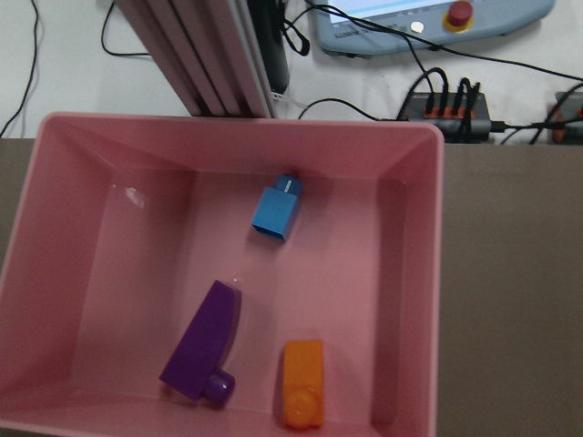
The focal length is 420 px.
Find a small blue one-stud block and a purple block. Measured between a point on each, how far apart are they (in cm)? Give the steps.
Small blue one-stud block: pixel (276, 211), depth ≈ 37.7 cm
Purple block: pixel (193, 372), depth ≈ 35.2 cm
Difference across the image ≈ 15.2 cm
Depth difference = 37.7 − 35.2 = 2.5 cm
Straight-line distance = √(difference across the image² + depth difference²) = √(15.2² + 2.5²) = 15.4 cm
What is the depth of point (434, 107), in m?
0.509
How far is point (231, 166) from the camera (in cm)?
41.4
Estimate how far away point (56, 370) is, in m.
0.377
